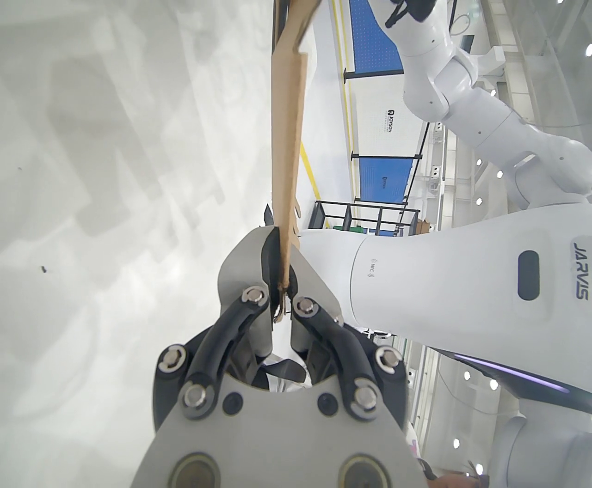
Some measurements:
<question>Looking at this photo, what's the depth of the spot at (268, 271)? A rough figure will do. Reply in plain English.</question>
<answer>108 mm or so.</answer>
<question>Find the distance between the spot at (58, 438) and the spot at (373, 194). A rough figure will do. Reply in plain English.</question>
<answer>That's roughly 4413 mm.</answer>
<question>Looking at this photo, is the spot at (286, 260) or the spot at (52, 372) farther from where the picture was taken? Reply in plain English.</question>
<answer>the spot at (52, 372)</answer>
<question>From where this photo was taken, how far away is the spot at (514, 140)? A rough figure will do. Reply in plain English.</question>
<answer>It's 359 mm away.</answer>
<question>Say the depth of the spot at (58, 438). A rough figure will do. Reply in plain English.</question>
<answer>About 143 mm.</answer>
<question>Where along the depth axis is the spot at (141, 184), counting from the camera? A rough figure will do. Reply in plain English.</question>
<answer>The camera is 189 mm from the spot at (141, 184).</answer>
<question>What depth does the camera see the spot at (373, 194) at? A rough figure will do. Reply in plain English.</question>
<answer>4011 mm.</answer>
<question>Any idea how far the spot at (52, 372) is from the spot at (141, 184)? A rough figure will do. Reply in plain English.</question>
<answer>About 156 mm.</answer>
